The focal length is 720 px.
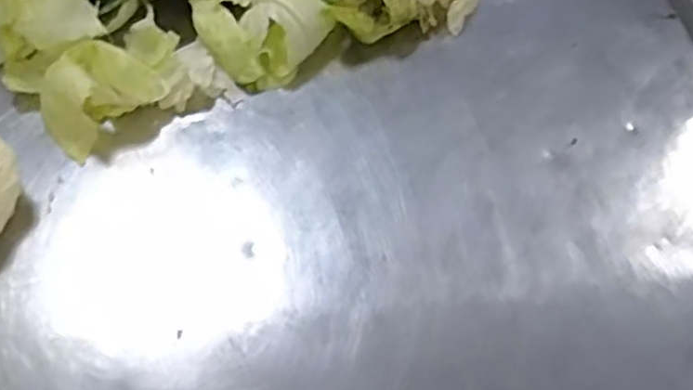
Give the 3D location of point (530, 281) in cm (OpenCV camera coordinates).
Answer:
(16.0, 7.6, 65.2)

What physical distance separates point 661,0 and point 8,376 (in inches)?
31.47

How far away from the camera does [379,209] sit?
2.252 ft

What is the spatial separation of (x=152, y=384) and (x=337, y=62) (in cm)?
40.2

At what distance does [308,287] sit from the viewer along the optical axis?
2.091ft

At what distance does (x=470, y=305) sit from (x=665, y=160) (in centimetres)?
26.4

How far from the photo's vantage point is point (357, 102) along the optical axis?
0.756m

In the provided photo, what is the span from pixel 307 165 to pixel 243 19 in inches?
7.24

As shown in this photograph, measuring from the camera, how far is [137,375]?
578mm

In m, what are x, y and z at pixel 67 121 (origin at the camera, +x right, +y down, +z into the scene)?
(-0.274, -0.073, 0.682)

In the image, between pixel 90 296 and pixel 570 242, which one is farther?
pixel 570 242

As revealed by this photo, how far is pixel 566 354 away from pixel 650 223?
0.538 feet

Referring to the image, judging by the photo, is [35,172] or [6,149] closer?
[6,149]

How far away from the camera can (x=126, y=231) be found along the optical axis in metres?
0.656

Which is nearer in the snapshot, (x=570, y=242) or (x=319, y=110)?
(x=570, y=242)

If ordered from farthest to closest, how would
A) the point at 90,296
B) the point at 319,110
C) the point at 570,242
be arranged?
the point at 319,110
the point at 570,242
the point at 90,296

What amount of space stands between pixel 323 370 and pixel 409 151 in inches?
9.58

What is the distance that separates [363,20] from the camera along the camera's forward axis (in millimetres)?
767

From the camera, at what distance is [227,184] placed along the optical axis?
69.2cm

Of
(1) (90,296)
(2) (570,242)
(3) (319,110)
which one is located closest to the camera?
(1) (90,296)

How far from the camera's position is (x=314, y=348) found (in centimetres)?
60.6

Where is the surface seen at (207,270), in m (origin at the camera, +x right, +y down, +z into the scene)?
(-0.126, 0.069, 0.643)

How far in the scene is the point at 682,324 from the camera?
644 mm
